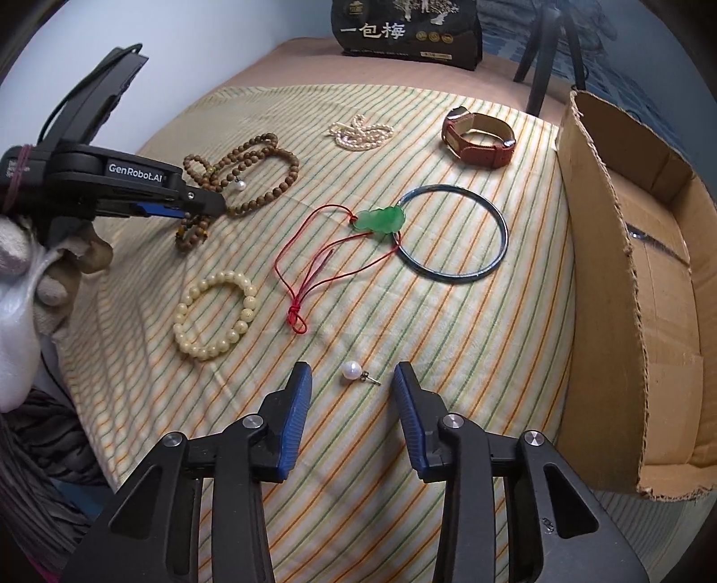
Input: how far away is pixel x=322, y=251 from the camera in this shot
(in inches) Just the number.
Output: 5.9
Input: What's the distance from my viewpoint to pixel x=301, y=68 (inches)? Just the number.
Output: 12.5
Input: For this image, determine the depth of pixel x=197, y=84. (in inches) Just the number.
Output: 13.4
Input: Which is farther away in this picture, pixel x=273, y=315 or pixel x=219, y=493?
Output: pixel x=273, y=315
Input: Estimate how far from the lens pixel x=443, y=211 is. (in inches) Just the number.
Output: 5.9
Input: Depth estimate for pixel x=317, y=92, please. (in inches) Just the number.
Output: 9.9
